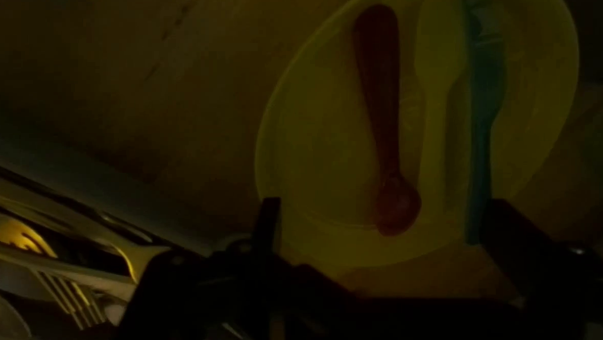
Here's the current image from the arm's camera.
Input: Please estimate how far the spot at (513, 128) lies from the round yellow plate at (311, 155). (Unit: mm)
Output: Around 125 mm, point to point.
Input: Give the depth of the blue-green utensil at (486, 80) relative to the camera. (Unit: mm)
Output: It's roughly 196 mm from the lens.
Input: How much is the distance from the blue-green utensil at (486, 80) to the yellow utensil at (432, 103)? (Unit: mm)
Output: Estimated: 30 mm.
Input: From the camera, how far is the yellow utensil at (432, 103)? (Unit: mm)
Output: The depth is 202 mm.
Input: Guess how far the spot at (422, 238) is from the lens. (Unit: mm)
Output: I'd estimate 262 mm.
Input: Distance of the spot at (487, 41) from the lens? (Unit: mm)
Output: That's 186 mm.
Input: distance the spot at (457, 186) and the spot at (422, 238)
(Unit: mm)
Output: About 46 mm.
Input: Measured from the camera, is the round yellow plate at (311, 155) farther than the spot at (60, 149)? (yes/no)
Output: Yes.
